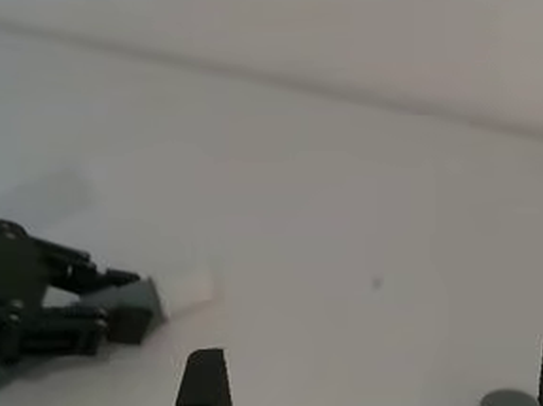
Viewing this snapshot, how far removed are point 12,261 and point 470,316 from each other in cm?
24.4

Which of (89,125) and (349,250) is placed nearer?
(349,250)

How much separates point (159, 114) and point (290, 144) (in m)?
0.12

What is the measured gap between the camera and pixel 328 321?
424 millimetres

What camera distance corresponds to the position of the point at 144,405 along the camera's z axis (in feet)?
1.32

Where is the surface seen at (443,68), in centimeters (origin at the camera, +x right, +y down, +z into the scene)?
(12.8, -9.9, 54.0)

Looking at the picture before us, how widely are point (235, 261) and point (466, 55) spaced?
223mm

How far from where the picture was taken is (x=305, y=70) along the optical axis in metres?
0.60

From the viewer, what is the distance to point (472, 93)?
1.779 feet

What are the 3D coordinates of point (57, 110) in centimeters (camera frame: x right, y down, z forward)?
(-16.9, -7.4, 62.1)

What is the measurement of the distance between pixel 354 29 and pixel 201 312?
0.25 metres

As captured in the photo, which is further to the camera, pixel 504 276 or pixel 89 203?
pixel 89 203

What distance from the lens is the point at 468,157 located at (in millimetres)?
512

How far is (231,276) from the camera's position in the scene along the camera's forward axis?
46.1 cm

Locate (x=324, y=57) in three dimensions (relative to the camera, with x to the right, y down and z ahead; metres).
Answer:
(0.043, -0.114, 0.584)

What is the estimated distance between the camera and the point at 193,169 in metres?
0.54

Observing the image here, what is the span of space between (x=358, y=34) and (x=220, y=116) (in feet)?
0.41

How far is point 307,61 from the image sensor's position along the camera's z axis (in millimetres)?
594

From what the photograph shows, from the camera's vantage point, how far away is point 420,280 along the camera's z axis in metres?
0.44

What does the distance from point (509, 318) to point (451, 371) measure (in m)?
0.05
